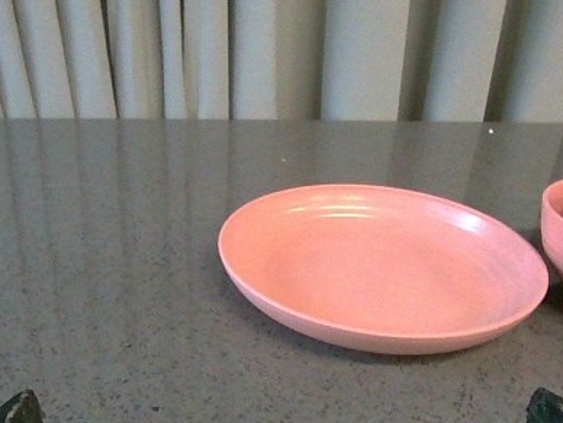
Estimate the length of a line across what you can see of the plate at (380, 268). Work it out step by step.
Real span ≈ 18.2 cm
Edge pixels: (218, 248), (546, 292)
Span in the image = sqrt((546 - 218)^2 + (292 - 248)^2) = 331 px
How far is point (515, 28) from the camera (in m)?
0.690
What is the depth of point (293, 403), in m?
0.271
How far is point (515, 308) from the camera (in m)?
0.314
